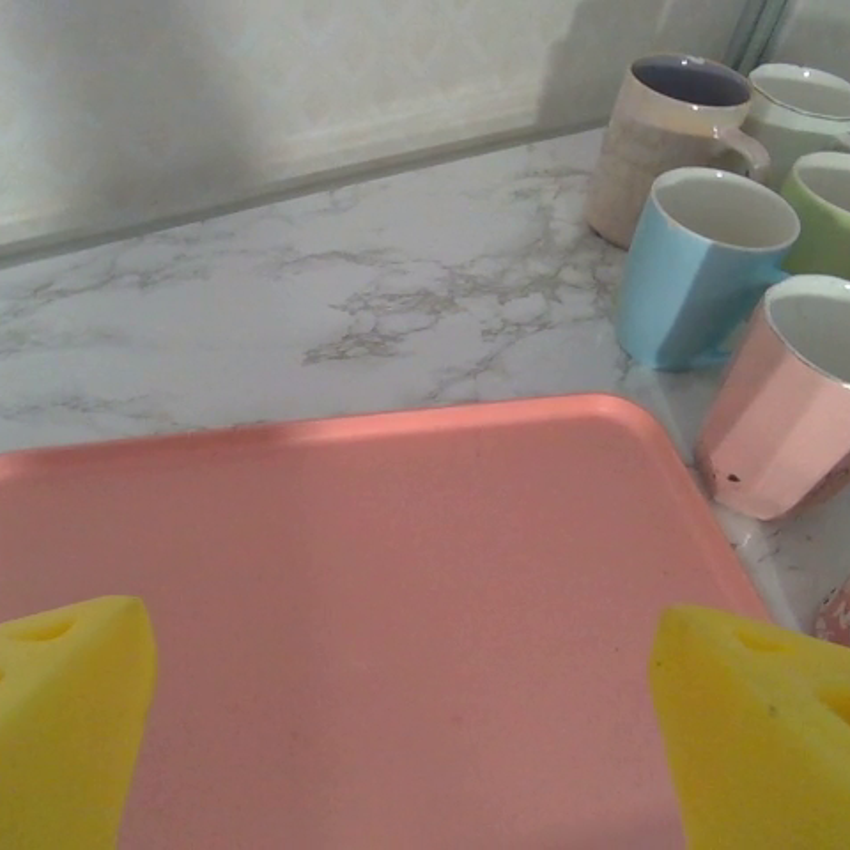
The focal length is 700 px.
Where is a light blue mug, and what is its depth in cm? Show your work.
Position in the image: (684, 319)
Edges: (672, 369), (737, 176)
Size in the image = sqrt((737 - 672)^2 + (369 - 176)^2) = 204 px
True size: about 11.9 cm
Depth = focal length * true size / size in the image = 700 * 11.9 / 204 = 40.8 cm
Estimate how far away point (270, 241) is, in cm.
50.4
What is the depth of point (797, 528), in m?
0.372
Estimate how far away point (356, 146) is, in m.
0.586
